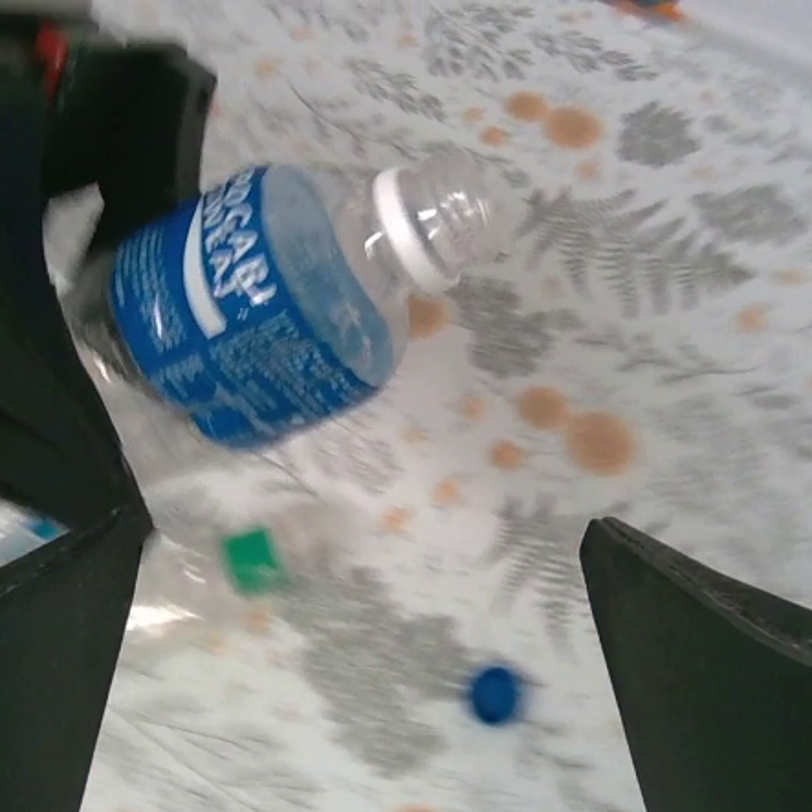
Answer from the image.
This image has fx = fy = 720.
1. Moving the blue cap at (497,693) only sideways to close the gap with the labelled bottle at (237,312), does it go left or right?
Left.
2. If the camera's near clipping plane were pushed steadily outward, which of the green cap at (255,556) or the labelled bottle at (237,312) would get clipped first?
The labelled bottle.
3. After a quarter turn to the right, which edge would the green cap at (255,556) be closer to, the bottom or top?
Top.
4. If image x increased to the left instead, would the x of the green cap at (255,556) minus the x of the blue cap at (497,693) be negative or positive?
Positive.
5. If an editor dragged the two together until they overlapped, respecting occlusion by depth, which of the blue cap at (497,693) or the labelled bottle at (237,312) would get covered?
The blue cap.
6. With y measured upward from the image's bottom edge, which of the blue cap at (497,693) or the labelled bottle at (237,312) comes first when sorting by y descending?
The labelled bottle.
